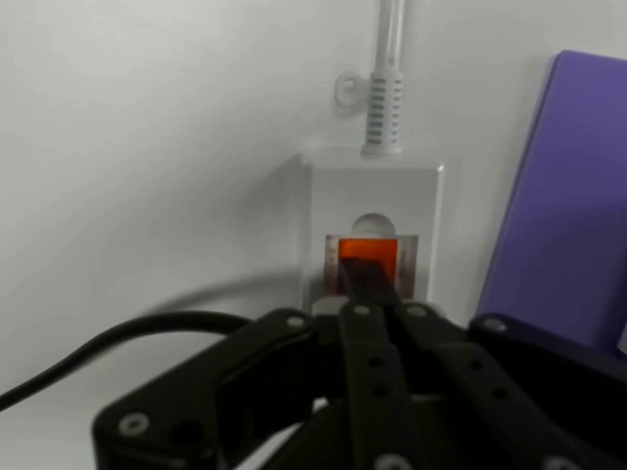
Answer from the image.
**Which one's nearer, pixel (x=89, y=326) or pixel (x=325, y=310)? Return JSON.**
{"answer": "pixel (x=325, y=310)"}

**Could you work out the distance between pixel (x=62, y=44) and pixel (x=89, y=326) in mm? Return JSON.**
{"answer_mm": 123}

**Depth estimate for pixel (x=4, y=109), please. Report lengths in mm. Return JSON.**
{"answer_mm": 188}

**What's the camera's distance to pixel (x=225, y=140) in mm? Return JSON.**
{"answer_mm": 198}

**What is the distance between pixel (x=325, y=310) and pixel (x=4, y=109), measured point to point in mm? Return JSON.**
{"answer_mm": 154}

